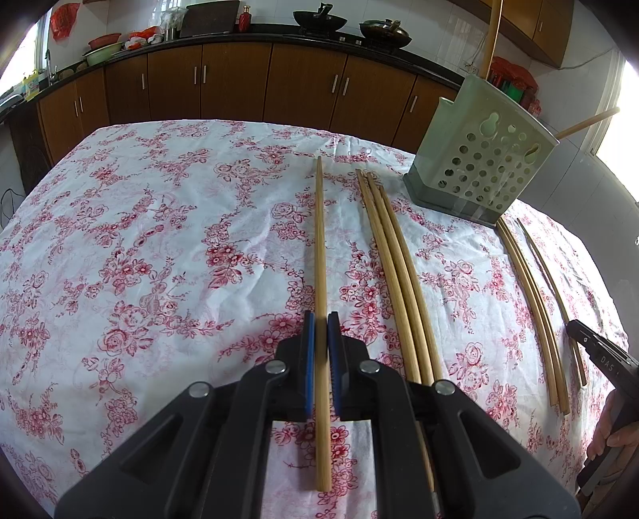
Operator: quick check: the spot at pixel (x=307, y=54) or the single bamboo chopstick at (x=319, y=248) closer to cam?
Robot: the single bamboo chopstick at (x=319, y=248)
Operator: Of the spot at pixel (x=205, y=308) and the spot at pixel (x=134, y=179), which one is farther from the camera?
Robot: the spot at pixel (x=134, y=179)
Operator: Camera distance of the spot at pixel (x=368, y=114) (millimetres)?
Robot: 1162 millimetres
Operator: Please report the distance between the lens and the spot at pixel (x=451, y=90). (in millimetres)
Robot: 972 millimetres
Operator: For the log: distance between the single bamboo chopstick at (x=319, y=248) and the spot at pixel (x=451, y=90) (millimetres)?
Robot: 1447 millimetres
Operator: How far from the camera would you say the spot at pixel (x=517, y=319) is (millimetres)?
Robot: 162 millimetres
